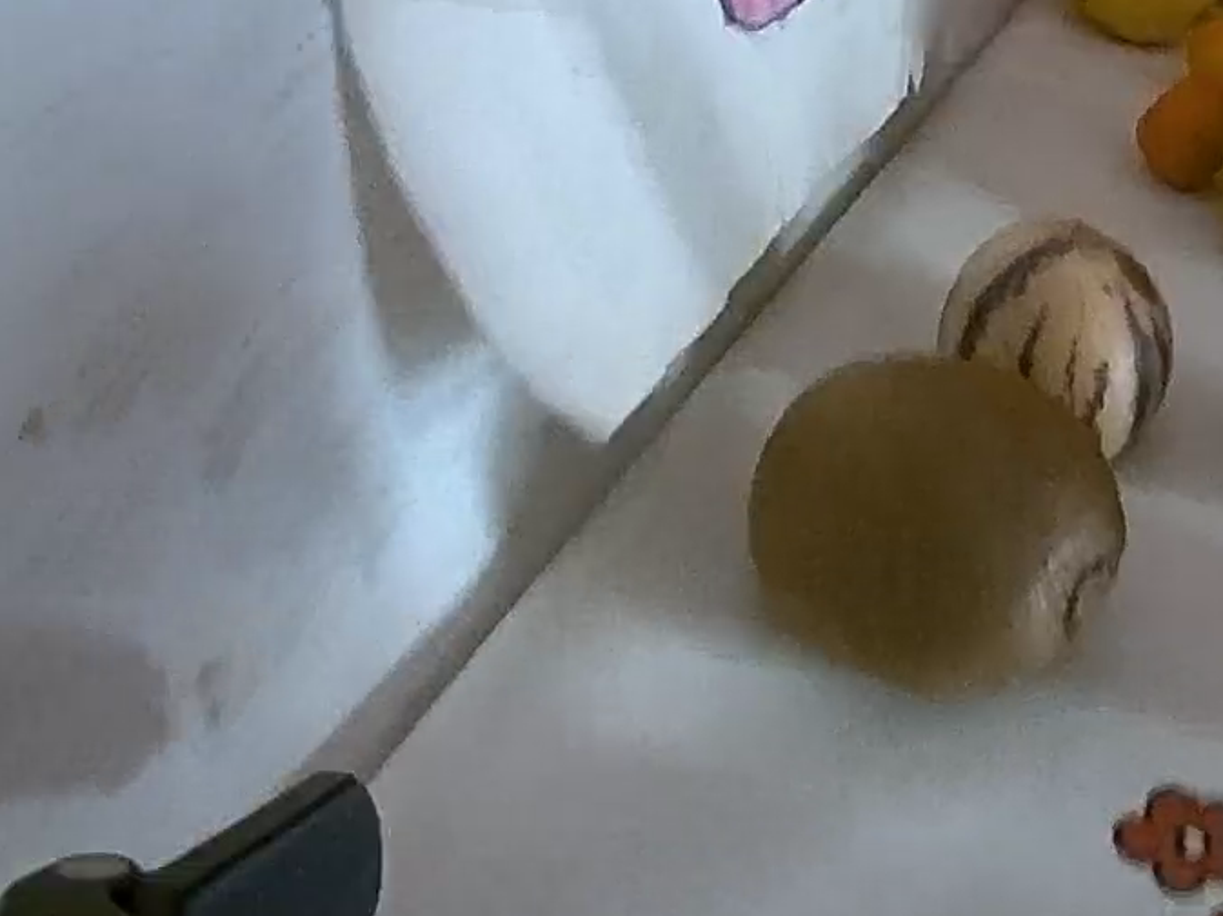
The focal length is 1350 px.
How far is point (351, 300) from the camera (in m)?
0.180
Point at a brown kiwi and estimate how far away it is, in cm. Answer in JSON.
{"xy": [934, 517], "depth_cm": 20.3}
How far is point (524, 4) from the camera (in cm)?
19.2
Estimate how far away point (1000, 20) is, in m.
0.462
